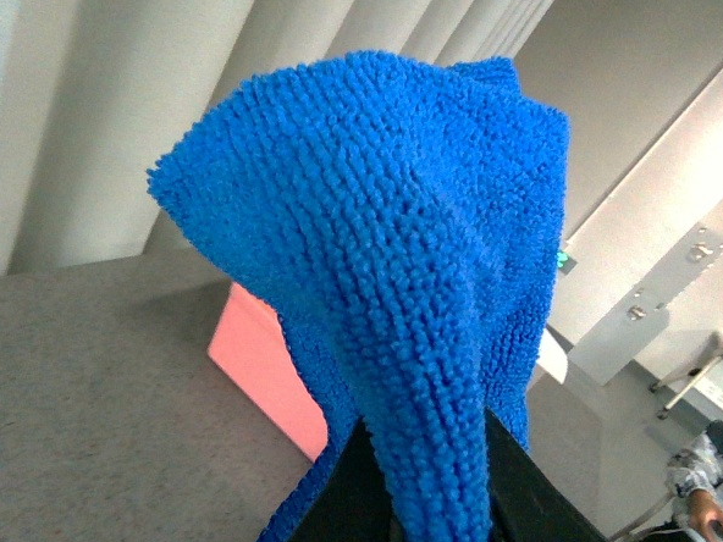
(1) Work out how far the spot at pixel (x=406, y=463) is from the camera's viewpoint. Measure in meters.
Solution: ~0.064 meters.
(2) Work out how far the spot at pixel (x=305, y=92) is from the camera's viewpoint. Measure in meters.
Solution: ~0.075 meters.
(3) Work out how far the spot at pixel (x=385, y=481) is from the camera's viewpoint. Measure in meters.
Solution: ~0.064 meters.
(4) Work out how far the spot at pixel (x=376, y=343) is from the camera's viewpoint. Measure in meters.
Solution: ~0.066 meters.
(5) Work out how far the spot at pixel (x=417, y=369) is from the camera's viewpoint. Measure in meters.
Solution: ~0.064 meters.
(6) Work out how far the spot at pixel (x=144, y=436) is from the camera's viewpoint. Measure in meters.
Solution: ~0.424 meters.
